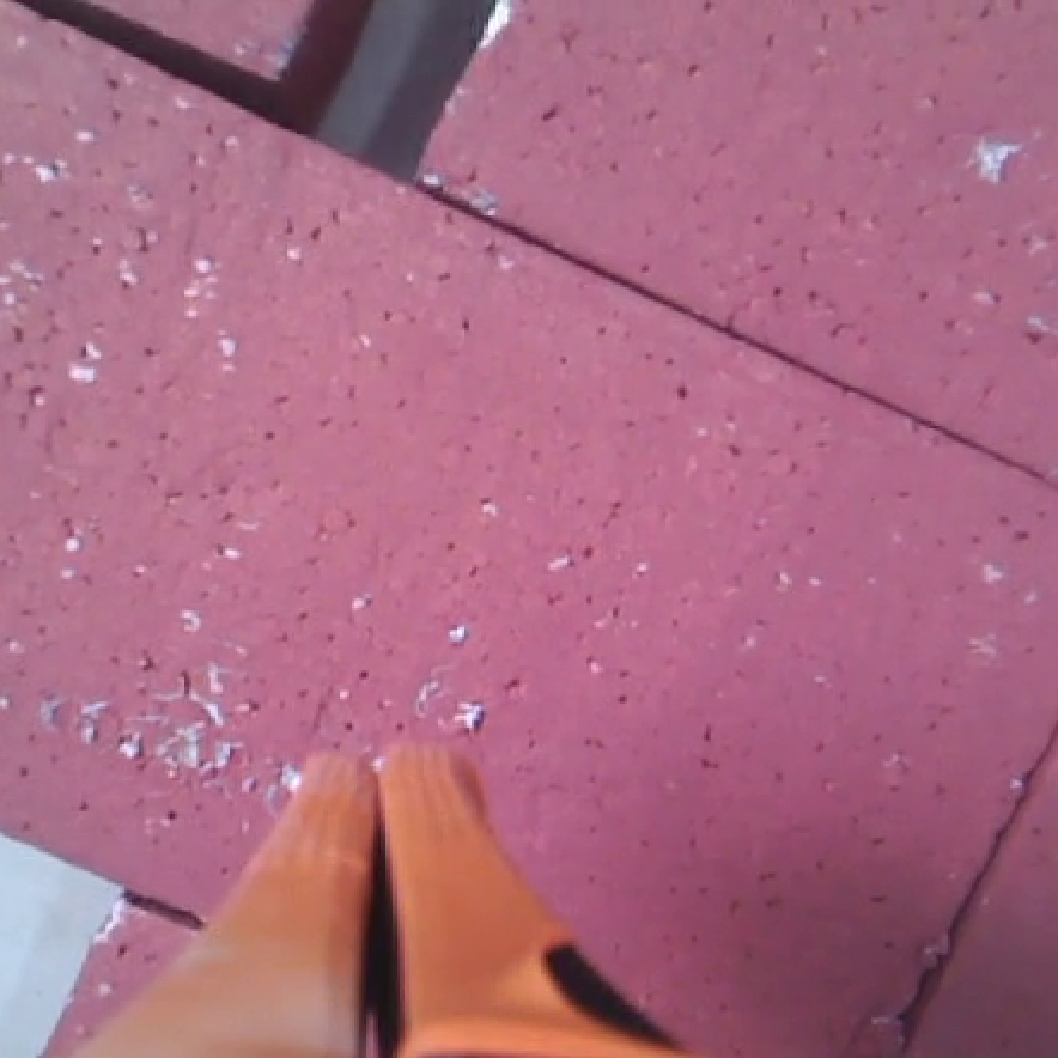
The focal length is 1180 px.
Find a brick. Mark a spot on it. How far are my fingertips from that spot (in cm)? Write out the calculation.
Where the fingertips would meet: at (383, 837), depth ≈ 12.0 cm
Brick: at (87, 420), depth ≈ 18.5 cm
Forward = object depth - fingertip depth = 18.5 - 12.0 = 6.5 cm
Right of the fingertips ≈ -4.7 cm
Down from the fingertips ≈ -4.8 cm
Straight-line distance = sqrt(forward^2 + right^2 + down^2) = sqrt(6.5^2 + (-4.7)^2 + (-4.8)^2) = 9.3 cm
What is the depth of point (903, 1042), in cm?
19.0
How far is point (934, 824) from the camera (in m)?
0.188
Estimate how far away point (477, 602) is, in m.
0.186
